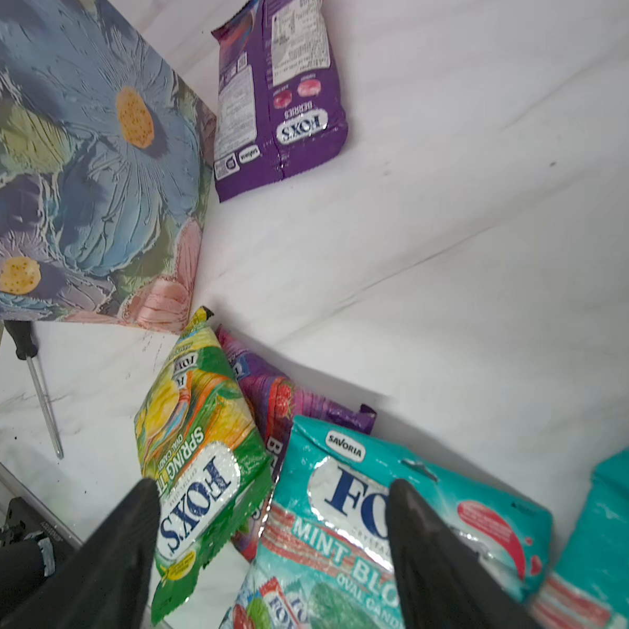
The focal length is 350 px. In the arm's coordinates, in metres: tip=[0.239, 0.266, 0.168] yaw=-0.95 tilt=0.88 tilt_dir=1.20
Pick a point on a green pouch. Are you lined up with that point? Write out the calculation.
Green pouch: pixel (194, 430)
Going straight down, the gripper lands at: (401, 435)
Error right in the image ≈ -0.126 m
Error up in the image ≈ 0.001 m
Image right, in the arm's axes = (cos(yaw), sin(yaw)) = (cos(-0.95), sin(-0.95)) = (0.582, -0.813)
Image up, in the arm's axes = (-sin(yaw), cos(yaw)) = (0.813, 0.582)
Move = error right × image right + error up × image up = -0.126 × (0.582, -0.813) + 0.001 × (0.813, 0.582) = (-0.073, 0.103) m
Target = tip + move = (0.239, 0.266) + (-0.073, 0.103) = (0.166, 0.369) m
Distance to move = √((-0.073)² + 0.103²) = 0.126 m
Lined up (within 0.02 m)? 0.126 ≥ 0.02, so no
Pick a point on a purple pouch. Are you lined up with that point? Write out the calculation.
Purple pouch: pixel (302, 405)
Going straight down, the gripper lands at: (401, 435)
Error right in the image ≈ -0.054 m
Error up in the image ≈ 0.017 m
Image right, in the arm's axes = (cos(yaw), sin(yaw)) = (cos(-0.95), sin(-0.95)) = (0.582, -0.813)
Image up, in the arm's axes = (-sin(yaw), cos(yaw)) = (0.813, 0.582)
Move = error right × image right + error up × image up = -0.054 × (0.582, -0.813) + 0.017 × (0.813, 0.582) = (-0.018, 0.054) m
Target = tip + move = (0.239, 0.266) + (-0.018, 0.054) = (0.221, 0.320) m
Distance to move = √((-0.018)² + 0.054²) = 0.057 m
Lined up (within 0.02 m)? 0.057 ≥ 0.02, so no
